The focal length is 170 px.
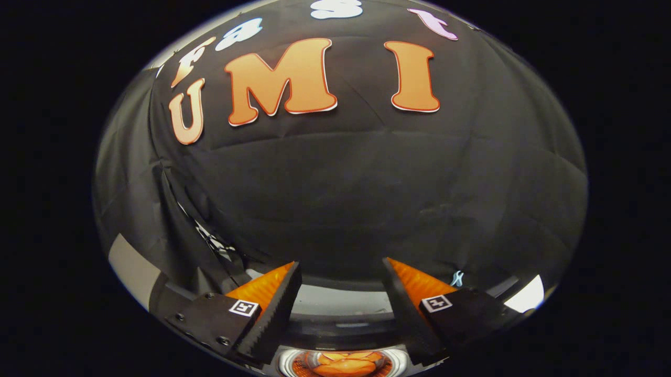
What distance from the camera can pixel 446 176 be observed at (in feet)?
1.765

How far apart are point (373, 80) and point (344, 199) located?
1.560 feet

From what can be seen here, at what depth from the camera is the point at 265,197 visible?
2.042 ft

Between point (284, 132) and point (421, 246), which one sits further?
point (421, 246)

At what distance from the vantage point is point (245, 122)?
0.471 m

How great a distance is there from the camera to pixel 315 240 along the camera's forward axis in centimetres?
71.2

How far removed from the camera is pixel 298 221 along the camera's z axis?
666mm

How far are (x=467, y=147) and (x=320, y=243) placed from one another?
2.520 feet

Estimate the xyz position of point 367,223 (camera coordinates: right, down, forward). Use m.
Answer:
(0.106, 0.148, 0.650)

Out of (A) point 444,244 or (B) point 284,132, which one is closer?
(B) point 284,132

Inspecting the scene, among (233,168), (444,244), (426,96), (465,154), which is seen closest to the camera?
(426,96)

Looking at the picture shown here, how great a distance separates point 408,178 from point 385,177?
82mm

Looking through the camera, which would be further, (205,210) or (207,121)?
(205,210)

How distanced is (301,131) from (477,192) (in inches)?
29.74

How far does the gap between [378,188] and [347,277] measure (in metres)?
0.649

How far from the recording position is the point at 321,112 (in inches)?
18.13

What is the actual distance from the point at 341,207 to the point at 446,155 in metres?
0.448

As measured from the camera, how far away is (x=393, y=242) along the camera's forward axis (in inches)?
27.36

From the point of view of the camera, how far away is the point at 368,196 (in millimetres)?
591

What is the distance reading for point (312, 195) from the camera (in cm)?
60.2

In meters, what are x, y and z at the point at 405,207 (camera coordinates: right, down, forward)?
(0.247, 0.069, 0.605)

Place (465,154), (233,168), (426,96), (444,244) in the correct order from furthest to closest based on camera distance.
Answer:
1. (444,244)
2. (233,168)
3. (465,154)
4. (426,96)

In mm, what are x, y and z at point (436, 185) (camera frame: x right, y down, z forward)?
(360, -26, 557)
